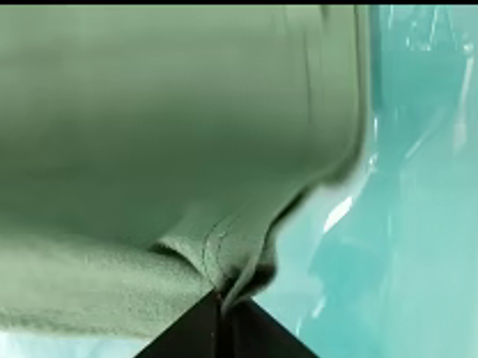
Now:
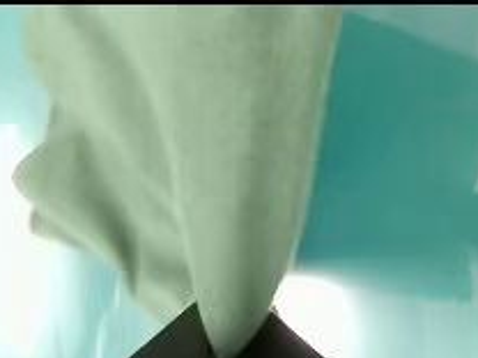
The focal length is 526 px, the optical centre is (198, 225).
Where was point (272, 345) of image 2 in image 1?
on the gripper
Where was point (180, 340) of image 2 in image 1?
on the gripper
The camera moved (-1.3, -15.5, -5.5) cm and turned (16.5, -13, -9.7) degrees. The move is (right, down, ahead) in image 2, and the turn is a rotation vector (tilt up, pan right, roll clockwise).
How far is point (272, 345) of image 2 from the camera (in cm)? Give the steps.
In image 1: it moves with the camera, so can't triangulate
Depth ~ 12.6 cm
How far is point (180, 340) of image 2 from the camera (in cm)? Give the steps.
In image 1: it moves with the camera, so can't triangulate
Depth ~ 12.7 cm
